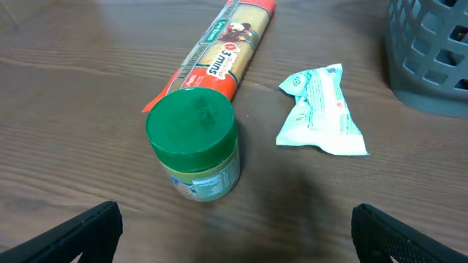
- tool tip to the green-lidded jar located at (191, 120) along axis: 9 centimeters
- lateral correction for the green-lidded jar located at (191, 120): left
